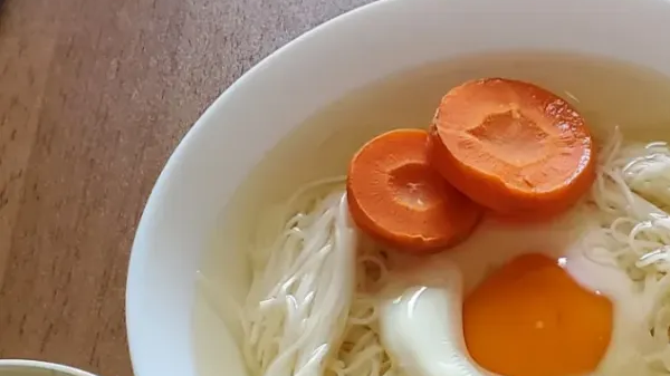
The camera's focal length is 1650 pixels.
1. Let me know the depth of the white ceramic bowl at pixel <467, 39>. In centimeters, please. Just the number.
45.4
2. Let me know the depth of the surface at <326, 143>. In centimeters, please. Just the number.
45.8
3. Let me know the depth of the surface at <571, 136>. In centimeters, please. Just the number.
44.8
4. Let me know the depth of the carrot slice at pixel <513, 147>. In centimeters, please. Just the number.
44.0
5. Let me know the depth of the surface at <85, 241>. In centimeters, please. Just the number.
46.3
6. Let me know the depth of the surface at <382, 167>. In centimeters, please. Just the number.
44.1
